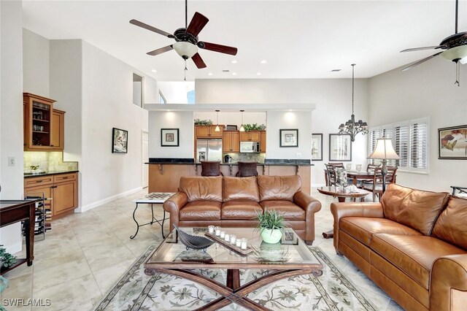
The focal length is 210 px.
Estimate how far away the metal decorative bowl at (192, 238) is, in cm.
189.2
